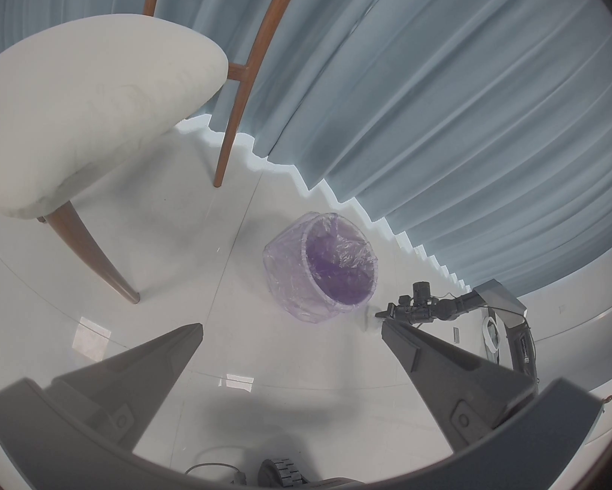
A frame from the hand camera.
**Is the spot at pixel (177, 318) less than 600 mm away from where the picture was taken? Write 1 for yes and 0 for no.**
1

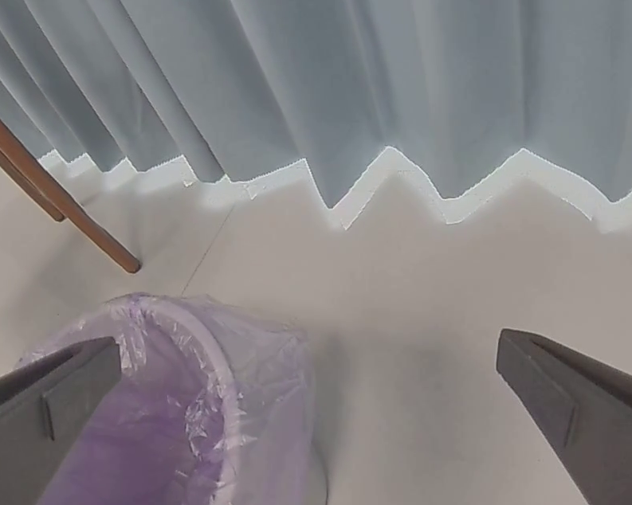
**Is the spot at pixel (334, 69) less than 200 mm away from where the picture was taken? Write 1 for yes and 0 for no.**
0

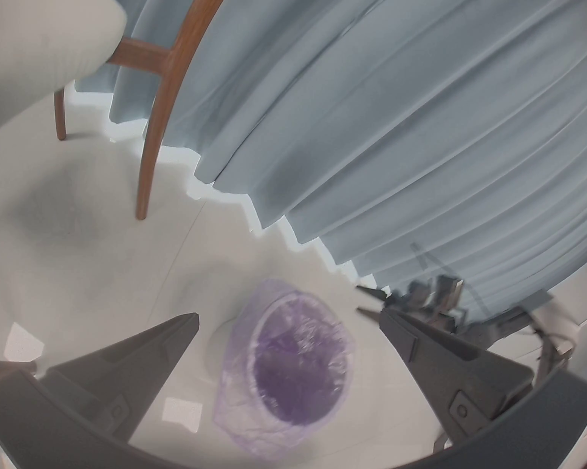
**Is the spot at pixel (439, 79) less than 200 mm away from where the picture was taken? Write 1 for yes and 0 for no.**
0

